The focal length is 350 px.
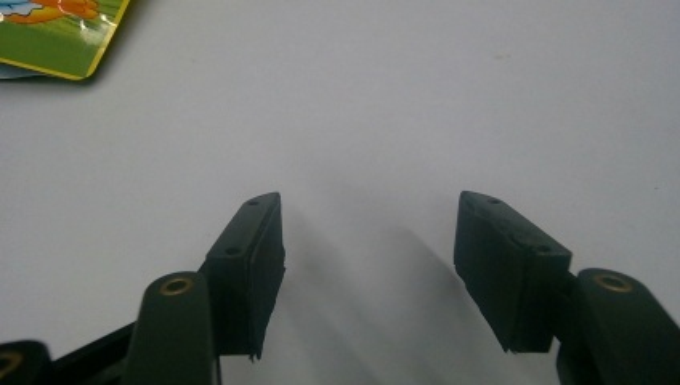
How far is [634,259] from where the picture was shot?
0.118 meters

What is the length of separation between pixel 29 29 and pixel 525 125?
21.8 centimetres

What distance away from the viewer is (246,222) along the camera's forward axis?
0.079 metres

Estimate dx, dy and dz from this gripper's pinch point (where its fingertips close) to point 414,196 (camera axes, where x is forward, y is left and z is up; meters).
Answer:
(0.017, -0.019, 0.005)

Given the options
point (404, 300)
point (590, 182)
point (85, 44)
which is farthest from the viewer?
point (85, 44)

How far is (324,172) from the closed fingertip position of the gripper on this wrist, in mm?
30

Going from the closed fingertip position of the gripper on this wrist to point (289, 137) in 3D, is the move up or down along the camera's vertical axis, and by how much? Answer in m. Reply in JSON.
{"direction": "up", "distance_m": 0.029}

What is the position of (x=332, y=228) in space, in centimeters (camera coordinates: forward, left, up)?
(12.3, 0.2, -1.3)

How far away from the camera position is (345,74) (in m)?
0.163

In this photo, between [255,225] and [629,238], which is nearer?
[255,225]

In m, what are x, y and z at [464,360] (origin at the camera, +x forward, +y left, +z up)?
(0.102, -0.037, -0.050)

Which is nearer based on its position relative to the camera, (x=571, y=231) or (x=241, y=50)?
(x=571, y=231)

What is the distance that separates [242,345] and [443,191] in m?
0.091

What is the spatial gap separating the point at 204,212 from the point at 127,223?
0.027m

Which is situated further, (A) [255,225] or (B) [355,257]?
(B) [355,257]

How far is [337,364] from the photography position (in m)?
0.101

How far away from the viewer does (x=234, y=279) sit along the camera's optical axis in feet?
0.214

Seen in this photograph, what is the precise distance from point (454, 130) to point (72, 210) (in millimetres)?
150

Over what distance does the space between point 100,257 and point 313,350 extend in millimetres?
79

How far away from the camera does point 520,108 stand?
15.3 cm

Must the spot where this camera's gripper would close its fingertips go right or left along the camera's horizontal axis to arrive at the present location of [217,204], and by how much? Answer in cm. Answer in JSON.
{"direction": "left", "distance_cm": 5.3}

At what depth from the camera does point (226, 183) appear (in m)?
0.132

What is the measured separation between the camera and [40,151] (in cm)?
13.9

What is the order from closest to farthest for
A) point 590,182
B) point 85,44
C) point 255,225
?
point 255,225
point 590,182
point 85,44

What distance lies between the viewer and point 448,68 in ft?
0.544

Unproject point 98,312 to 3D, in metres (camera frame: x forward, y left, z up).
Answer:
(0.108, 0.075, -0.037)
